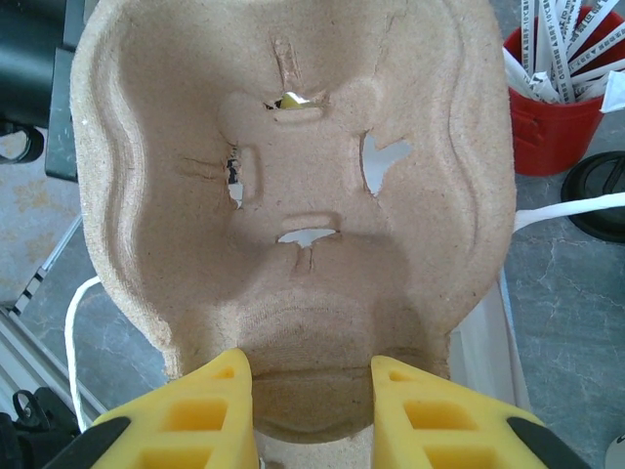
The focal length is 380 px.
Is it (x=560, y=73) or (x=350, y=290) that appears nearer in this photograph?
(x=350, y=290)

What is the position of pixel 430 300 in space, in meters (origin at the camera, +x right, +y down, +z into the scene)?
(0.027, 0.016, 0.091)

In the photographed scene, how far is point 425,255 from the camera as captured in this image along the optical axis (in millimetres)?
97

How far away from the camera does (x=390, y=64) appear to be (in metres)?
0.107

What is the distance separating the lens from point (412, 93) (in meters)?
0.100

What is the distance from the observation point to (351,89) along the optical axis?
11.8 cm

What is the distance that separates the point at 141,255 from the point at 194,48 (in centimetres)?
5.6

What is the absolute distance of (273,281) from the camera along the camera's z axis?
0.318ft

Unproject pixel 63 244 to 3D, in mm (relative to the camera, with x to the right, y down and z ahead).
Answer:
(-393, 21, 588)

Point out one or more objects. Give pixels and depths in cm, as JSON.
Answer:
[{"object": "pulp cup carrier", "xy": [294, 195], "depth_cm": 12.2}]

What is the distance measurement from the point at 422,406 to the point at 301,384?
2.9cm

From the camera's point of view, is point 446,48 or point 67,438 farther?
point 67,438

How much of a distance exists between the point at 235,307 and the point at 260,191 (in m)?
0.041

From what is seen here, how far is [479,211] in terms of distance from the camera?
0.279 ft

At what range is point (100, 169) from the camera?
0.087m

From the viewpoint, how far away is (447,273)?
0.090m

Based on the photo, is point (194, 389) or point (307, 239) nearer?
point (194, 389)

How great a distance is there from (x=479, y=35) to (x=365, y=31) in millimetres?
31
